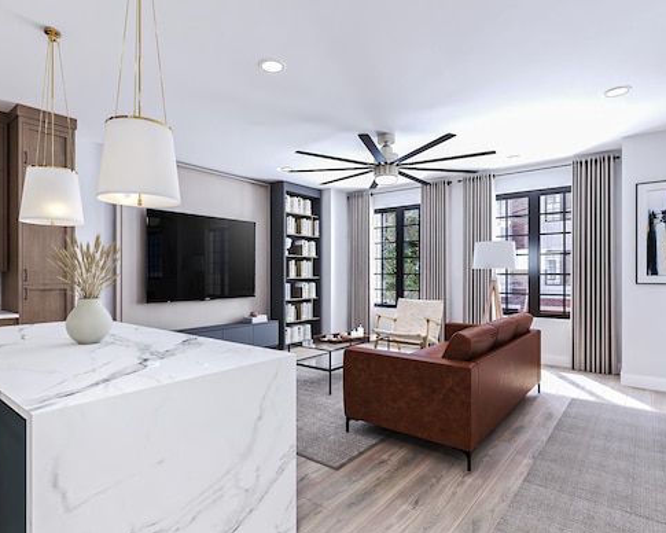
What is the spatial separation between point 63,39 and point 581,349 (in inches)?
227

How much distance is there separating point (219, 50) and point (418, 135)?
2.28 metres

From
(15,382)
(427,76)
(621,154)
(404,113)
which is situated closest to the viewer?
(15,382)

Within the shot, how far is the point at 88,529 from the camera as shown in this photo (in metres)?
1.21

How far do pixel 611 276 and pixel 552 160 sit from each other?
1526mm

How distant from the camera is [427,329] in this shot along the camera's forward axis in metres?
5.41

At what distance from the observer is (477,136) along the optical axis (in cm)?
430

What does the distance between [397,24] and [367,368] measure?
2.18m

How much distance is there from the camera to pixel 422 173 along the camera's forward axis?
20.0ft

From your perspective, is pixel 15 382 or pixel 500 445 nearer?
pixel 15 382

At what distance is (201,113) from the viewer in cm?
359

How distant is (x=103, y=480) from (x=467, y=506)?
1827mm

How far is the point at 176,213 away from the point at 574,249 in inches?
188

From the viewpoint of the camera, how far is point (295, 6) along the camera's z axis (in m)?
2.13

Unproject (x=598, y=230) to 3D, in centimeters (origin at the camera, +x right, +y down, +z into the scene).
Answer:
(304, -43, 504)

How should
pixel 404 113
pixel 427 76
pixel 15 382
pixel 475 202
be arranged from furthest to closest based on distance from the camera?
1. pixel 475 202
2. pixel 404 113
3. pixel 427 76
4. pixel 15 382

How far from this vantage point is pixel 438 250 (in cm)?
624

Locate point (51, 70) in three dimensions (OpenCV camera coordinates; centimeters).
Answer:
(-189, -131, 279)

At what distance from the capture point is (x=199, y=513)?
151 cm

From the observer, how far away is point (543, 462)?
281 cm

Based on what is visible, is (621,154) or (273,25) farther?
(621,154)

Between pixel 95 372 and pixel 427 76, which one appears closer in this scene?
pixel 95 372

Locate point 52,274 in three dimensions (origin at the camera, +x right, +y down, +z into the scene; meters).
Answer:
(-2.42, 0.06, 3.66)
